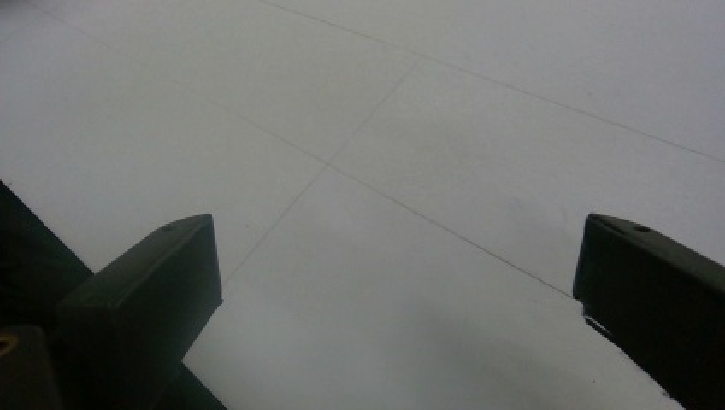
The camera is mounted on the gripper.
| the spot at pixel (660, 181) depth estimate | 166 mm |
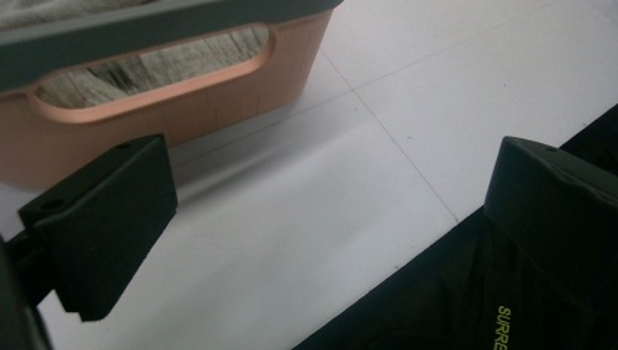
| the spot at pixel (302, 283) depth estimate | 154 mm |
